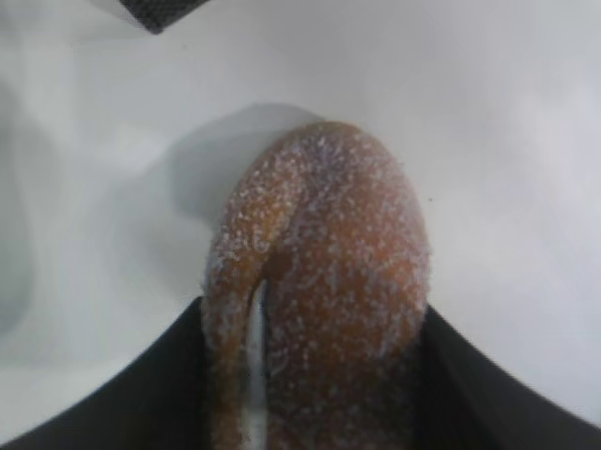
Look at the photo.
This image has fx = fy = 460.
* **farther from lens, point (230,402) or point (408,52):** point (408,52)
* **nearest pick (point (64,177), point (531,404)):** point (531,404)
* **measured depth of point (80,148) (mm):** 134
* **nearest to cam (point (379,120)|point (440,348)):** point (440,348)
